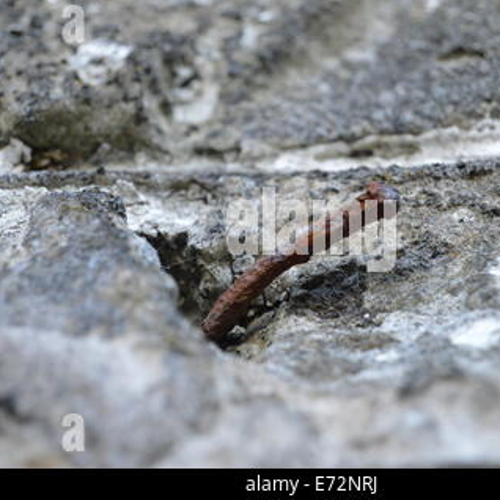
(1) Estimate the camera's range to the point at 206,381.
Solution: approximately 14.9 cm
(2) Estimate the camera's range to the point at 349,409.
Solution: approximately 15.1 cm
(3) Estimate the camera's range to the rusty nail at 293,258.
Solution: approximately 18.4 cm
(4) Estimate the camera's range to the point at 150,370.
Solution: approximately 14.9 cm
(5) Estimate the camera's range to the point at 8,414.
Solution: approximately 14.6 cm
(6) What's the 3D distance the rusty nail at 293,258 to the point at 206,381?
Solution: approximately 4.0 cm
